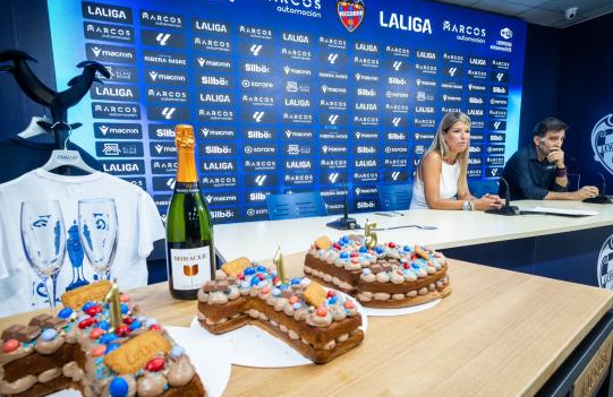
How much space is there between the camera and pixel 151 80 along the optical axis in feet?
9.41

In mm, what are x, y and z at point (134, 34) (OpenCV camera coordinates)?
(-1411, -1340, 2793)

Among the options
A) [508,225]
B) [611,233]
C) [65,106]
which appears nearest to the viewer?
[65,106]

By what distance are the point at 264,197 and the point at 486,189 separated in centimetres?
248

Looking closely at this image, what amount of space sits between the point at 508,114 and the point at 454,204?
9.42ft

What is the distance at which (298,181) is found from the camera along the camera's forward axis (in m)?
3.58

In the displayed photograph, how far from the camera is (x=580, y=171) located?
4.82 meters

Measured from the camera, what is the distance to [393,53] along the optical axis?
386cm

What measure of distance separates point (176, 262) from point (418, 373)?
60cm

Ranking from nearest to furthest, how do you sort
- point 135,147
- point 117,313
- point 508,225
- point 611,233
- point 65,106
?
point 117,313 → point 65,106 → point 508,225 → point 611,233 → point 135,147

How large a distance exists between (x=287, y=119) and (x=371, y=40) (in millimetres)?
1325

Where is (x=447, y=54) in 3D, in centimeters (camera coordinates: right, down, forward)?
(169, -172, 414)

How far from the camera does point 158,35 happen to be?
2.88 m

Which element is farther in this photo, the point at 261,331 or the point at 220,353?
the point at 261,331

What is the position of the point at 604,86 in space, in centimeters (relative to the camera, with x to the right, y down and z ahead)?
(388, -145, 449)

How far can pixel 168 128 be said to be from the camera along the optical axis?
9.68 feet

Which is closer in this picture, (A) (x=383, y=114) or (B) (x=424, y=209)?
(B) (x=424, y=209)

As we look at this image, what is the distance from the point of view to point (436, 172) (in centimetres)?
271

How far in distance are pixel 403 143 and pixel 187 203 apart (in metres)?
3.54

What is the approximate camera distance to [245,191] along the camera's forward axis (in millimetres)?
3322

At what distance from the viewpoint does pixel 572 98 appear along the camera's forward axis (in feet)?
15.8

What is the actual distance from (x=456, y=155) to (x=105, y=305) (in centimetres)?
291
